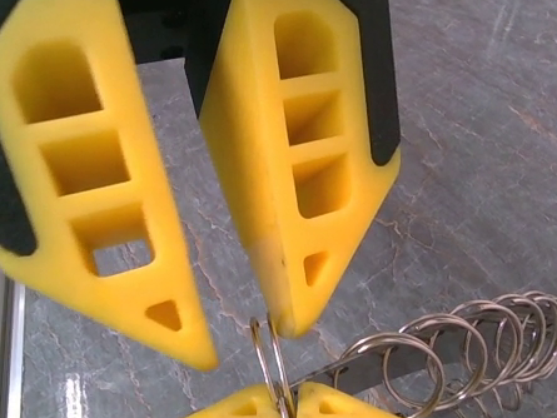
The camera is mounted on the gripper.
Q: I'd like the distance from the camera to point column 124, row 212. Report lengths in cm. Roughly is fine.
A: The camera is 8 cm from point column 124, row 212.
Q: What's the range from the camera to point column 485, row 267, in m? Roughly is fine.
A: The camera is 0.30 m from point column 485, row 267.
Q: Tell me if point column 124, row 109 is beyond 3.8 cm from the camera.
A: Yes.
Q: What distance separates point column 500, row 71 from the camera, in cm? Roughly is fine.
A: Looks like 44 cm.
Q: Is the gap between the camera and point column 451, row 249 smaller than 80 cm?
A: Yes.
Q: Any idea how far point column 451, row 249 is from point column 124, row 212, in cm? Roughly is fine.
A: roughly 28 cm
